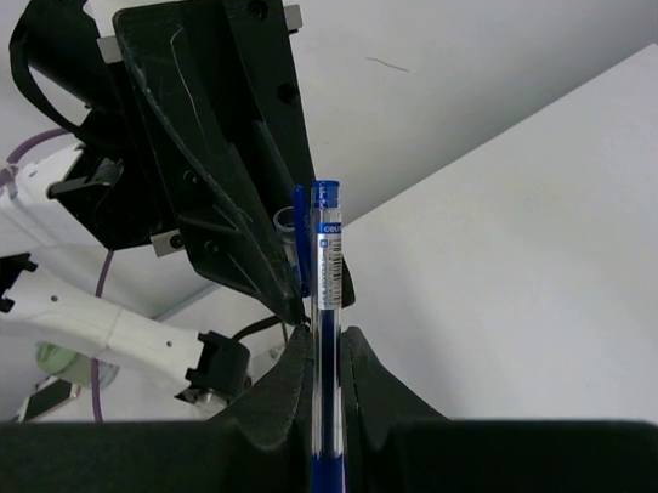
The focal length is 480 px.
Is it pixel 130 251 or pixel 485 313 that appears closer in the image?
pixel 485 313

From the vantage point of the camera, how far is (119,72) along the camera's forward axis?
0.610 ft

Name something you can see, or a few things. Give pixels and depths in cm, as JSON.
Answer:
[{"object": "blue pen", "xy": [325, 370], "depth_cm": 13.0}]

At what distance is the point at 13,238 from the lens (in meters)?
0.358

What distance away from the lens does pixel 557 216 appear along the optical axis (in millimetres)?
611

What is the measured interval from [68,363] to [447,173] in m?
0.692

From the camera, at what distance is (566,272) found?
0.556m

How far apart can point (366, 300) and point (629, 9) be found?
64.6cm

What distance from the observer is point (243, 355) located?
561 millimetres

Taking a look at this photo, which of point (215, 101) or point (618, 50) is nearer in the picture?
point (215, 101)

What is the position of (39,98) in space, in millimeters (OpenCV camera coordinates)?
(-157, -80, 263)

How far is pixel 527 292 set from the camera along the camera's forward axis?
566mm

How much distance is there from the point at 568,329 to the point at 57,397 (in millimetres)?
907

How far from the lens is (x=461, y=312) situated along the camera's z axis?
59.4cm

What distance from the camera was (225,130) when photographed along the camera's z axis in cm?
19.4

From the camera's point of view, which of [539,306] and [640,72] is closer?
[539,306]

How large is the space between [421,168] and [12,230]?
68.5 centimetres

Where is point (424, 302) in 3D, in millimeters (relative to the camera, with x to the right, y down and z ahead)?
(127, 76, 633)
